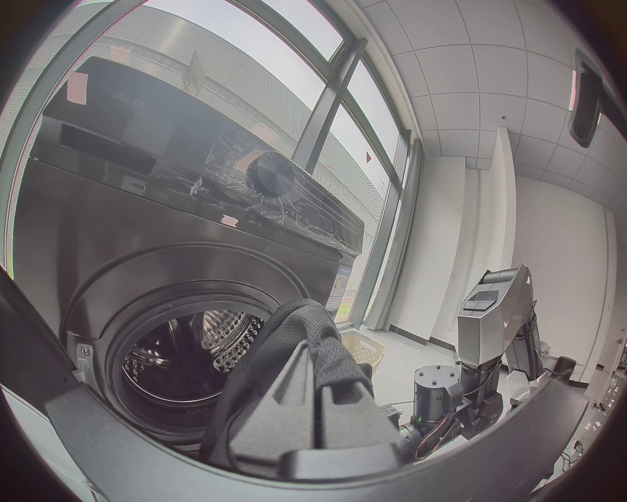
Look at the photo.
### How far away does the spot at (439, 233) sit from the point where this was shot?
about 1.97m

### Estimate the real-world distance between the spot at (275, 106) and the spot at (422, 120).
about 2.04m

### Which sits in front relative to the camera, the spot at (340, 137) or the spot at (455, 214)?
the spot at (340, 137)

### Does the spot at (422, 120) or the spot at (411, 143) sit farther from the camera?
the spot at (411, 143)

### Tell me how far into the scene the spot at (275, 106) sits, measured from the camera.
about 0.82m

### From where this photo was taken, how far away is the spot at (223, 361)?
about 0.45m

